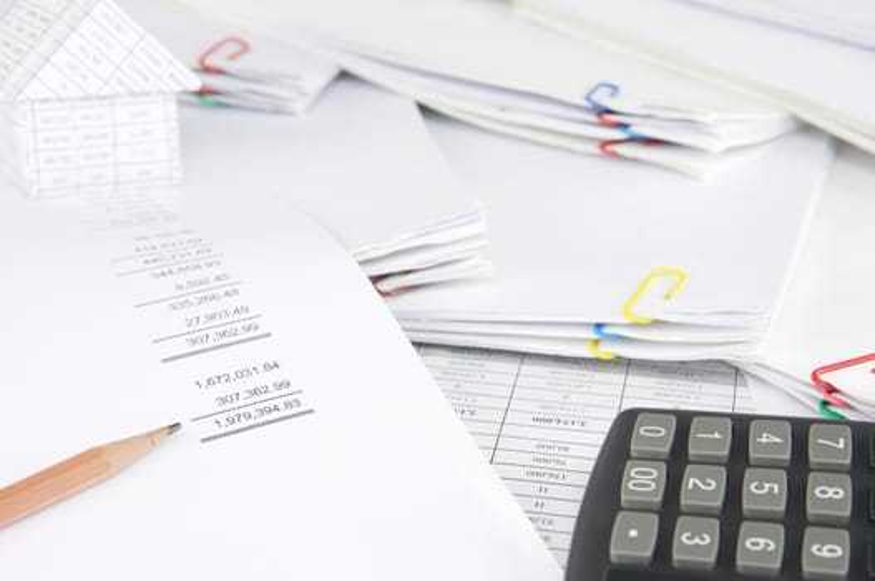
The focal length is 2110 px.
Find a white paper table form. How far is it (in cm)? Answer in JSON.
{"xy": [565, 415], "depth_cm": 50.8}
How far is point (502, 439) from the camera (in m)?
0.501
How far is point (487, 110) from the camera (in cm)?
63.7
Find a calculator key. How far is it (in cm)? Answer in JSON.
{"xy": [696, 543], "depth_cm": 43.3}
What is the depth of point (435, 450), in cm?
47.3
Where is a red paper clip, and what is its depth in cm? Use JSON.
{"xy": [615, 153], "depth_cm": 61.7}
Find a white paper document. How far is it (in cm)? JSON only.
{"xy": [620, 246], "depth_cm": 56.4}
